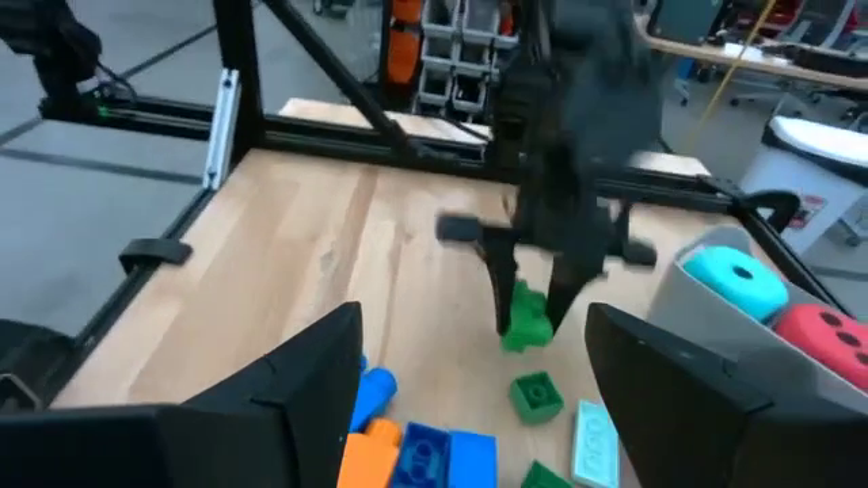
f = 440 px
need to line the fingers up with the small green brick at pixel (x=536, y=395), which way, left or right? right
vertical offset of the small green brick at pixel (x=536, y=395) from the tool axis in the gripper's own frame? 18.5 cm down
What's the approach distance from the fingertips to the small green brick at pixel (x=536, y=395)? 19.7 cm
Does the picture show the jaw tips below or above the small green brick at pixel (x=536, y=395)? above
